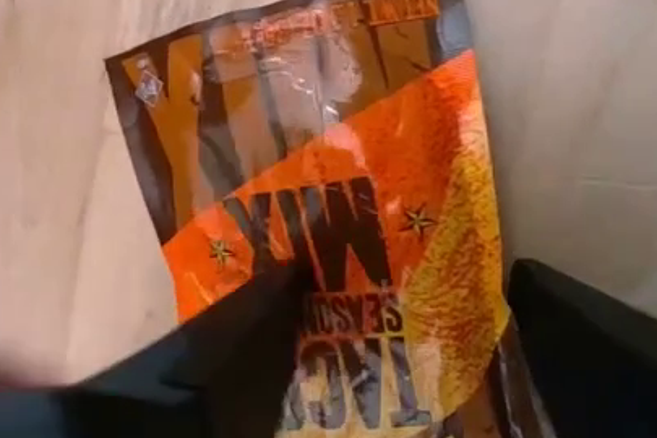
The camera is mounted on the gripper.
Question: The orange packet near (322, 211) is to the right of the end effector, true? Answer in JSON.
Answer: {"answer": false}

